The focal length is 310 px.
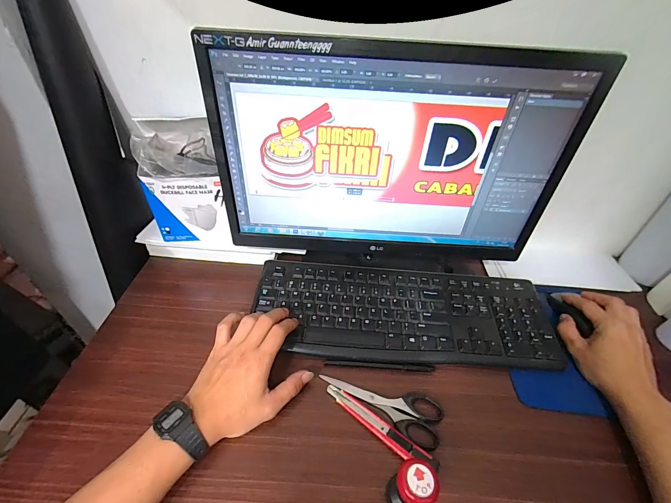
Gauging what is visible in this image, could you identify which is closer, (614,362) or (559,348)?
(614,362)

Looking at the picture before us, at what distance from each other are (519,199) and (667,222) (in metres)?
0.322

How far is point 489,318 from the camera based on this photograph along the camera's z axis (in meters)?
0.458

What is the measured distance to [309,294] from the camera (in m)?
0.471

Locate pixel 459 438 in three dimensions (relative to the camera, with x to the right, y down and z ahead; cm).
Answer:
(14.4, 21.7, 35.7)

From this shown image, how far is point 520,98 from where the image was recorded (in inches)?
13.16

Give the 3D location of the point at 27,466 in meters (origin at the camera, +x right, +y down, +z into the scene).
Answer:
(-0.313, 0.219, 0.313)

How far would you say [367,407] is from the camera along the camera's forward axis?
1.225 ft

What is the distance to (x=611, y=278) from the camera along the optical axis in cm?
60.6

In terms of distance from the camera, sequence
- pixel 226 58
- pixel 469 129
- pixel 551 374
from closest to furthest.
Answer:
1. pixel 226 58
2. pixel 469 129
3. pixel 551 374

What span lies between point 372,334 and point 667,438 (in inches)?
12.83

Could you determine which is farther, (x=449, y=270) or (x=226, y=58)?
(x=449, y=270)

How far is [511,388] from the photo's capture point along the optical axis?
40.5 centimetres

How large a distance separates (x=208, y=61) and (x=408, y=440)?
0.463 metres

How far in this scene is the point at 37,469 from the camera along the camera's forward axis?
12.34 inches

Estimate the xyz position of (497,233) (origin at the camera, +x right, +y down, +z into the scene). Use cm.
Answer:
(23.6, -2.6, 44.8)

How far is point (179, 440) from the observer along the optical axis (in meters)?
0.301

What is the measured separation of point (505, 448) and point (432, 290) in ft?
0.707

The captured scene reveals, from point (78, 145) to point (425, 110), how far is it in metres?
0.480

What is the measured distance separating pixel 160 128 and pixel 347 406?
1.539 ft

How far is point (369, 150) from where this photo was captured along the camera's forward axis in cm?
37.7

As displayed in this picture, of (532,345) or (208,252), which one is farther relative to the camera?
(208,252)

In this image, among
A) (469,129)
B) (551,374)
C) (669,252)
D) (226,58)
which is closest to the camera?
(226,58)
